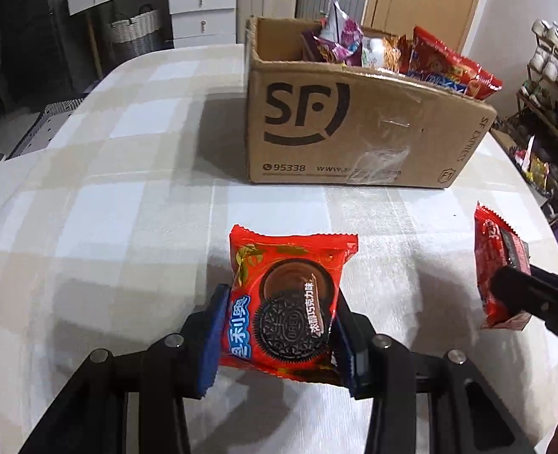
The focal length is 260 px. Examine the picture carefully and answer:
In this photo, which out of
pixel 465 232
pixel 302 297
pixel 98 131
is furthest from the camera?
pixel 98 131

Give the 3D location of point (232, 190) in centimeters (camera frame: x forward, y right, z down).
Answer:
(22.4, -4.1, -3.2)

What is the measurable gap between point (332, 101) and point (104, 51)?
2144 millimetres

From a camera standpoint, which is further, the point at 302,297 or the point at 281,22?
the point at 281,22

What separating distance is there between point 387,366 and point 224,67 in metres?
0.469

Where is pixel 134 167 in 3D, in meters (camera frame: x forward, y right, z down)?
(0.234, -0.149, -0.061)

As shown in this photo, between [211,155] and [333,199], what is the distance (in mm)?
128

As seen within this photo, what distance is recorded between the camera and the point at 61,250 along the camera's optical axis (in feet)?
0.569

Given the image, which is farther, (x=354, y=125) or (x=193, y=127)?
(x=193, y=127)

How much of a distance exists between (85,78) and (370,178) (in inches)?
90.44

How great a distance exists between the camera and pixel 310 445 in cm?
11.6

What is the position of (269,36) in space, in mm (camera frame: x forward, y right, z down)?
(249, -11, -227)

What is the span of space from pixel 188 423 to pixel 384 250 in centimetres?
19.1

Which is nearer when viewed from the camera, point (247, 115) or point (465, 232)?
point (247, 115)

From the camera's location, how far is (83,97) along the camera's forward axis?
4.551 ft

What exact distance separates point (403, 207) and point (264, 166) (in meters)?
0.136

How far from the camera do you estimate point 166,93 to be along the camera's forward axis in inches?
12.92

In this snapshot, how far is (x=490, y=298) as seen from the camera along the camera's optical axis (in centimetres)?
11.9

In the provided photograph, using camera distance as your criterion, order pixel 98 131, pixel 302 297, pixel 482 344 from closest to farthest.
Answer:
pixel 302 297, pixel 482 344, pixel 98 131

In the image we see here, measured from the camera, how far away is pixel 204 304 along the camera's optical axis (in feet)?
0.544

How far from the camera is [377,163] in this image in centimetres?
20.6

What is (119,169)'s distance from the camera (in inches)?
9.13

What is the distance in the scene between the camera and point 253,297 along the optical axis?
97 mm
